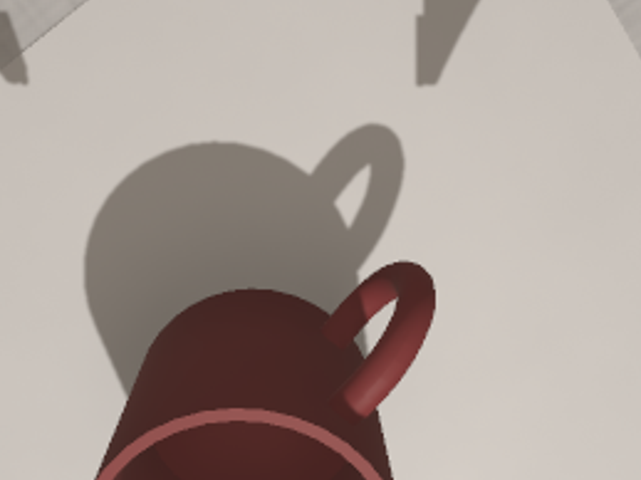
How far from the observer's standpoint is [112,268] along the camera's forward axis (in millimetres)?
323

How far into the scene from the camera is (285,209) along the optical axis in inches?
12.61

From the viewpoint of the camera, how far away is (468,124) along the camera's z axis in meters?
0.317

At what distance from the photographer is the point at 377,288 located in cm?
28.9

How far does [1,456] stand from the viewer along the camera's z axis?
0.335m

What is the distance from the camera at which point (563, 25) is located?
0.311 m
